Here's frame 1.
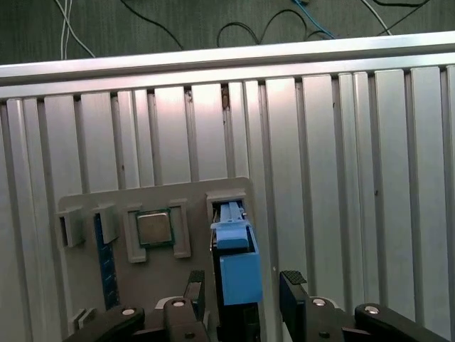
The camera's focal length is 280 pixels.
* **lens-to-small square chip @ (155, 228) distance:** 28.7 cm
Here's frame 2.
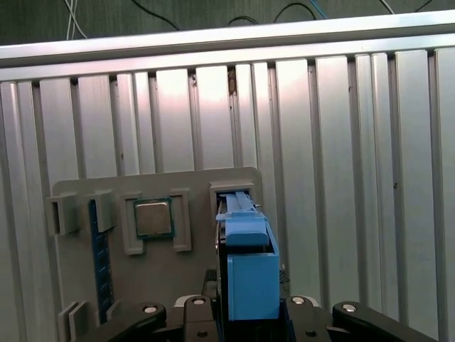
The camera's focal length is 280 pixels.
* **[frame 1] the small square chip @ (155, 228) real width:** 3.6 cm
